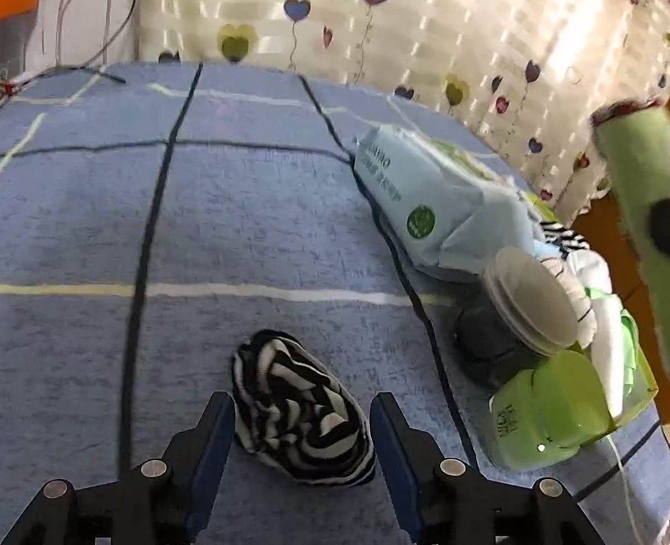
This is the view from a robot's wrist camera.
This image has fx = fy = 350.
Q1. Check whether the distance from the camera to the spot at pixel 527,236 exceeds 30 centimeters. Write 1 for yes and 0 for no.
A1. 0

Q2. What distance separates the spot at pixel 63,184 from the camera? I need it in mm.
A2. That's 191 millimeters.

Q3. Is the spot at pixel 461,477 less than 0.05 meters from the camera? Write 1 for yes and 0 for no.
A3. 0

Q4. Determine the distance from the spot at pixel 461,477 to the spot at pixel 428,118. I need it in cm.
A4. ~60.9 centimeters

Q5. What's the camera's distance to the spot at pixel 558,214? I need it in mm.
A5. The spot at pixel 558,214 sits about 936 millimeters away.

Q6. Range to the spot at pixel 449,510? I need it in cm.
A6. Somewhere near 6.2 centimeters.

